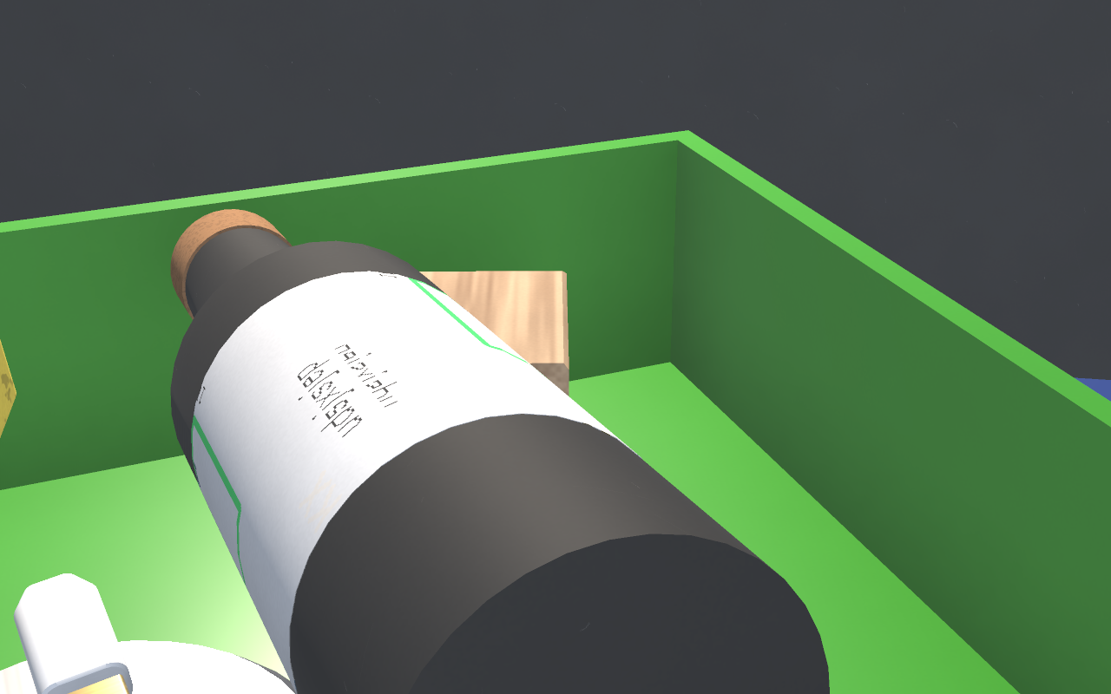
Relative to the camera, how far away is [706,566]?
0.18 m

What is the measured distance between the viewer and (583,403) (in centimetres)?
44.3

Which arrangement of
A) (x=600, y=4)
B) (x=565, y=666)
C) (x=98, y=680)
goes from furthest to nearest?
1. (x=600, y=4)
2. (x=98, y=680)
3. (x=565, y=666)

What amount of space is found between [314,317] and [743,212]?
18.1cm

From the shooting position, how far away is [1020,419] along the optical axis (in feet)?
1.01

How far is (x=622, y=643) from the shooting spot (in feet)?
0.57

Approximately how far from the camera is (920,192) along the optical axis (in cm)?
69.2

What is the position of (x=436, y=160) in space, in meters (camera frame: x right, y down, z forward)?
(-0.057, -0.089, 0.721)

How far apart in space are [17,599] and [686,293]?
20.4cm

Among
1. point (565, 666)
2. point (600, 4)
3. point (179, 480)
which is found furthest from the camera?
point (600, 4)

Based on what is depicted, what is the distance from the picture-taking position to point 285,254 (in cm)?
28.5

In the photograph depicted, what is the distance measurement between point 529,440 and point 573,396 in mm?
250

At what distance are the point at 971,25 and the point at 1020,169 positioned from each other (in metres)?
0.07

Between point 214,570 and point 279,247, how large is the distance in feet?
0.27

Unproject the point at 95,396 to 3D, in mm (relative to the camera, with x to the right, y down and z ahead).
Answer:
(-122, 13, 401)

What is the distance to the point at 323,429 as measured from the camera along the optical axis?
21.8cm

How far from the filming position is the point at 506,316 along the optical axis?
14.46 inches

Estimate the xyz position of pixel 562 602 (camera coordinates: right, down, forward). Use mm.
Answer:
(1, 29, 170)

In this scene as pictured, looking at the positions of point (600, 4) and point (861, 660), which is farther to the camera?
point (600, 4)

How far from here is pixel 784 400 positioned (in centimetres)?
40.2

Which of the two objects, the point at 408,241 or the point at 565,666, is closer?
the point at 565,666

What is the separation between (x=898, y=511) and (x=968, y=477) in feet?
0.10

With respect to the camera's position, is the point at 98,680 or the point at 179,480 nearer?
the point at 98,680
